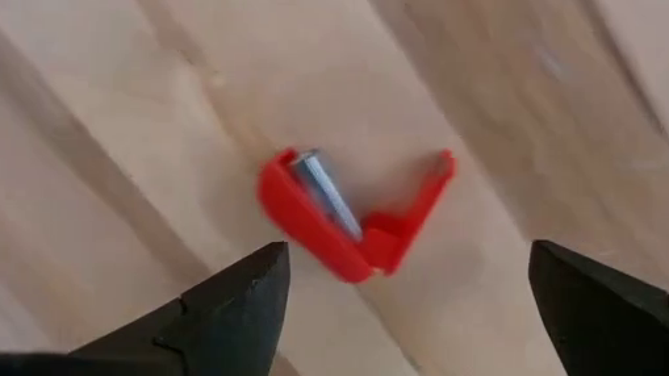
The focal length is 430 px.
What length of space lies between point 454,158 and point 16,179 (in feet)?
0.431

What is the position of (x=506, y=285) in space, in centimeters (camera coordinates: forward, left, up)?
(12.1, -5.0, -2.9)

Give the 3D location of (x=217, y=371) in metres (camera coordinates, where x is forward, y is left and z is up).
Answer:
(0.070, 0.019, -0.029)

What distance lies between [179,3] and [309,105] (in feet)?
0.136

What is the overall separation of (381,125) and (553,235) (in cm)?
5.7

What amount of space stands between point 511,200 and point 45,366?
0.104 metres

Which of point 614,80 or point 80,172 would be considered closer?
point 614,80

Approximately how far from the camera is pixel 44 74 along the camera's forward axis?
0.411 feet

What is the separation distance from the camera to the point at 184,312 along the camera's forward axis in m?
0.072

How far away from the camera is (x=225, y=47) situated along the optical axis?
113mm

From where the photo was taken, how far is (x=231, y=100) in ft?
0.385

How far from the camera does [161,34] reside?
4.53 inches

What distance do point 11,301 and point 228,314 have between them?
0.410ft

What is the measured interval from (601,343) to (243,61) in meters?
0.103

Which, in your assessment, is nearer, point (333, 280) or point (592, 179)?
point (592, 179)

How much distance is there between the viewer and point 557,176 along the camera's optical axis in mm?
108

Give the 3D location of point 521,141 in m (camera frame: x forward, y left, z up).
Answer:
(0.107, -0.049, 0.012)

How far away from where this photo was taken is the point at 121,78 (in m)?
0.121

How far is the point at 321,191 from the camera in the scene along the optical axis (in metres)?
0.110

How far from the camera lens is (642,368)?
0.212ft

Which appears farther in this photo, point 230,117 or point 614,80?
point 230,117
